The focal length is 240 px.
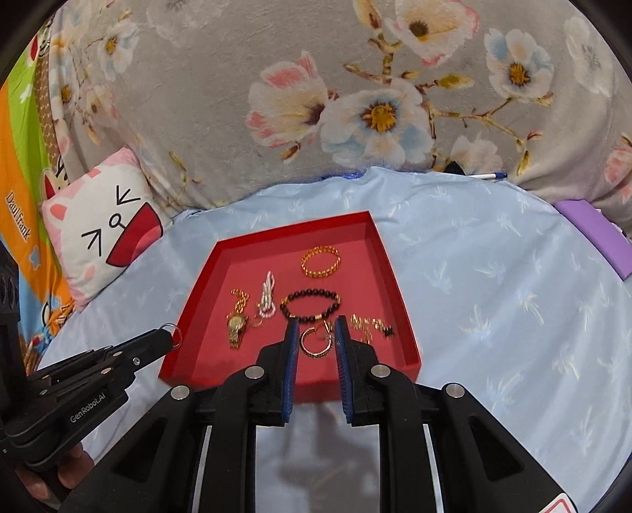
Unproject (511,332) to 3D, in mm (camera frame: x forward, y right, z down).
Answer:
(193, 207, 72)

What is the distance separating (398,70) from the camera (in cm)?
30.2

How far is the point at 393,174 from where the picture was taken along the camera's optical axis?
17.14 inches

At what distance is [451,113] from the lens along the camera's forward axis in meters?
0.342

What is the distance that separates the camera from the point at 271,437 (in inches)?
6.90

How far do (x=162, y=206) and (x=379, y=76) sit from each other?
2.179 ft

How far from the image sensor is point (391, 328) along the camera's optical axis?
0.772ft

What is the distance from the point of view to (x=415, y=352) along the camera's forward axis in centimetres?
16.8

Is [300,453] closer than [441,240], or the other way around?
[300,453]

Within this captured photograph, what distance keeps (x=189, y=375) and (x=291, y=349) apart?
21.3 centimetres

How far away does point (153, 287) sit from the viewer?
399mm

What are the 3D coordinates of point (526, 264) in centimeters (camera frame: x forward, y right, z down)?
(24.6, 28.7, -0.1)

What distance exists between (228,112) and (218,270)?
0.323m

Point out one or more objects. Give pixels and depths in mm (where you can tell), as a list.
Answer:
- red tray (390,276): 244 mm
- pen (487,176): 405 mm
- gold hoop (316,344)

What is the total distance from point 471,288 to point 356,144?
13.58 inches

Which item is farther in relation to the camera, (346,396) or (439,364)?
(439,364)

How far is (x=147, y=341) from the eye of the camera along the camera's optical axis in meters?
0.130

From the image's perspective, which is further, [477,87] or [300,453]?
[477,87]
